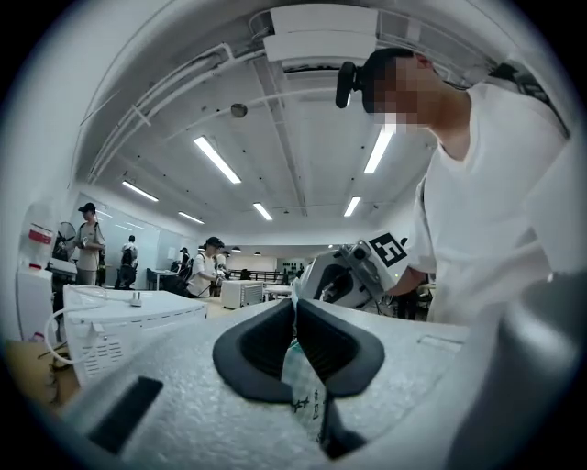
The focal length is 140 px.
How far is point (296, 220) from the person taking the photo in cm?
576.3

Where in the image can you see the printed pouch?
[300, 382]

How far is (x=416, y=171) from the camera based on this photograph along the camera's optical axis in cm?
265.7

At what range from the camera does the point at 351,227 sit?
18.132 ft

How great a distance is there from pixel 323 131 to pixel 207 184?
151.38 inches

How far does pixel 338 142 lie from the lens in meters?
2.44

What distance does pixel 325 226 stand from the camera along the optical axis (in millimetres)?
5657

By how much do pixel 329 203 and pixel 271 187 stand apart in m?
2.11

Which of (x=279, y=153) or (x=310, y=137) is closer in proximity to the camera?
(x=310, y=137)

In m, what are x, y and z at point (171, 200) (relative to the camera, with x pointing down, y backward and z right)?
(-1.301, -4.640, -5.098)

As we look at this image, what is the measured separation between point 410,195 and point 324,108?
3.10 meters

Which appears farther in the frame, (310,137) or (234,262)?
(234,262)

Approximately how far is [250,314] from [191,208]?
7.02 metres

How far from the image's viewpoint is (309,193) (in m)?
4.33

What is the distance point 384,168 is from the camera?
2871mm

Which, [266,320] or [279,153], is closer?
[266,320]

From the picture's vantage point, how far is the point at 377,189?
12.197 feet

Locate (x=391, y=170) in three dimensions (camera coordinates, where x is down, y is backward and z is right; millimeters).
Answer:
(-1530, -2878, 2421)
